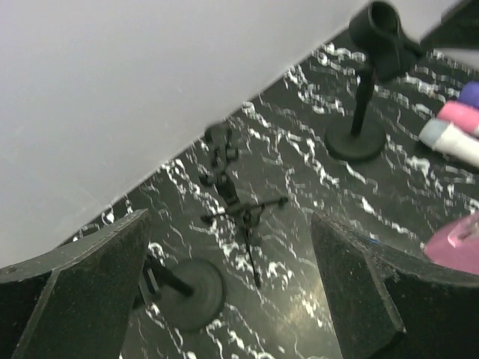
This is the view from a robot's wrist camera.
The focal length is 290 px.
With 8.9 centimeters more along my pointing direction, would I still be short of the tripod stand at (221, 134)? yes
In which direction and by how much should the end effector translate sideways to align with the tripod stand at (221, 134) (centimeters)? left by 1.2 centimeters
